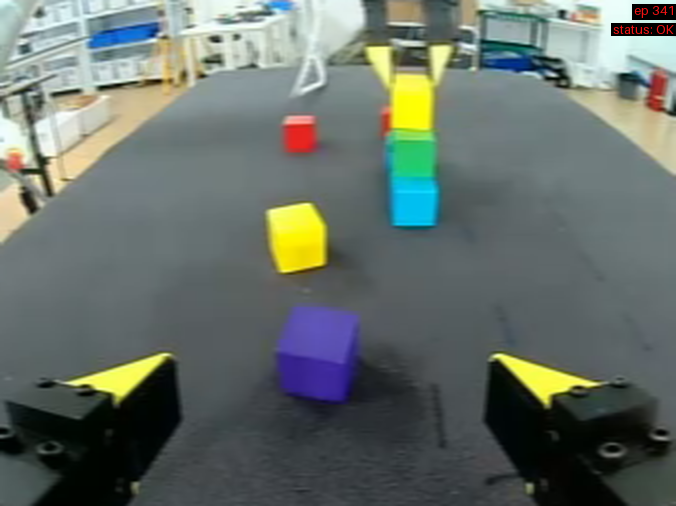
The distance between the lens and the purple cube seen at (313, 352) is 0.168 m.
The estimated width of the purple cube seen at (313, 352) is 0.032 m.
